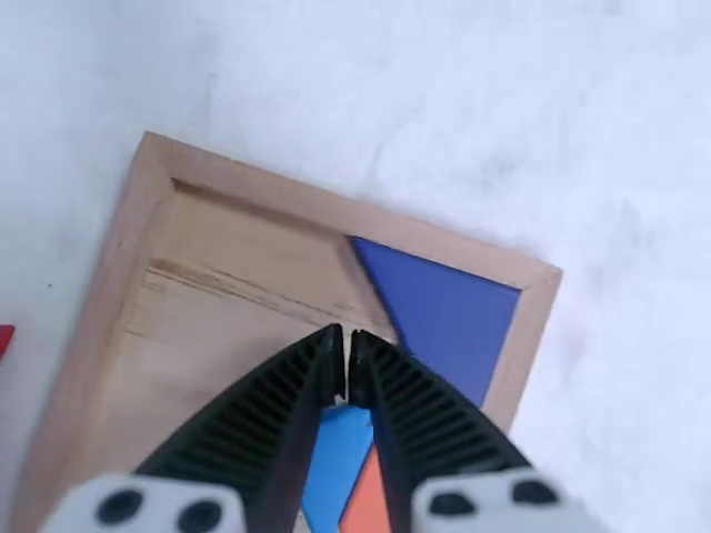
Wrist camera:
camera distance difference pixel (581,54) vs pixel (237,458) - 55 millimetres
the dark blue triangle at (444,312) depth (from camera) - 136 millimetres
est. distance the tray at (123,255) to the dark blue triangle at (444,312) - 87 millimetres
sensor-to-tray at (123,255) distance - 133 millimetres
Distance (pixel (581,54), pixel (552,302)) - 70 millimetres
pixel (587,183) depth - 142 millimetres
